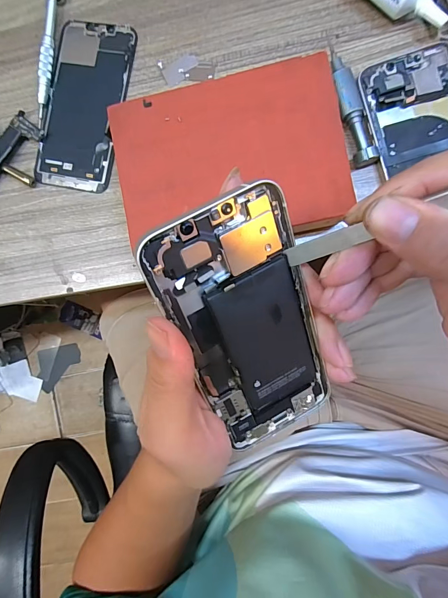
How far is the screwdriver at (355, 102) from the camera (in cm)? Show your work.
Edges: (332, 51), (361, 168)
Physical size parallel to the image plane ≈ 9.2 cm
Size in the image = √((361 − 332)² + (168 − 51)²) = 121 px
Focal length ≈ 350 px
Distance from the camera = focal length × physical size ÷ size in the image = 350 × 9.2 ÷ 121 = 26.6 cm
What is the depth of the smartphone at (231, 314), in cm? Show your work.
Edges: (200, 207), (304, 414)
Physical size parallel to the image plane ≈ 12.0 cm
Size in the image = √((304 − 200)² + (414 − 207)²) = 232 px
Distance from the camera = focal length × physical size ÷ size in the image = 350 × 12.0 ÷ 232 = 18.1 cm
